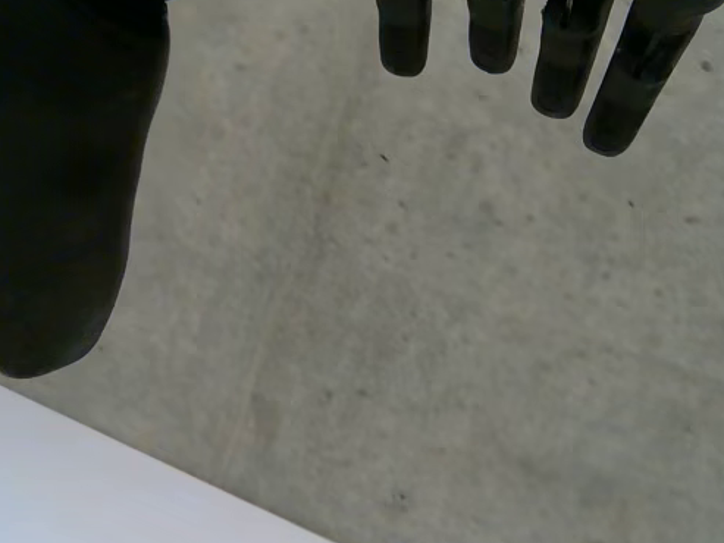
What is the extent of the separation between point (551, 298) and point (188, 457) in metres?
0.46

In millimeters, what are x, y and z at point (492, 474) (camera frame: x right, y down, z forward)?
(137, 213, 598)

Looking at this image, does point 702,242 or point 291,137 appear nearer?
point 702,242

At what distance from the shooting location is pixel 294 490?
66.1cm

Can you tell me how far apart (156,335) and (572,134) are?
539 millimetres

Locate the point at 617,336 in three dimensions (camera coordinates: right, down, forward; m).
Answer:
(0.256, 0.066, 0.570)

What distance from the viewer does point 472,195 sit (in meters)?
0.62

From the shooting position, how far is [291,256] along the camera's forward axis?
680 mm

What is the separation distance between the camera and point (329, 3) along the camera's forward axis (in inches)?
26.90

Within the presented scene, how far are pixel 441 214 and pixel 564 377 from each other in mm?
214

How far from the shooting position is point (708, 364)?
0.55 metres

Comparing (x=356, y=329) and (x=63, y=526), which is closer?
(x=63, y=526)

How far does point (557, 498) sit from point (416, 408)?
169 millimetres

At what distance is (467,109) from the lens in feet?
2.06

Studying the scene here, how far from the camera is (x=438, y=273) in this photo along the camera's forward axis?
2.058ft

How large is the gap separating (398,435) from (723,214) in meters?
0.40

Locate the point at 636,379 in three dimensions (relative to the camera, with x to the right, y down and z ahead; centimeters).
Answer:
(27.3, 10.7, 56.3)

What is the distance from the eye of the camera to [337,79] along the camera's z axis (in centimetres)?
67.5

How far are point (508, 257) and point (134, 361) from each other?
476 millimetres

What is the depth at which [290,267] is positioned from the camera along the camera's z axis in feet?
2.23
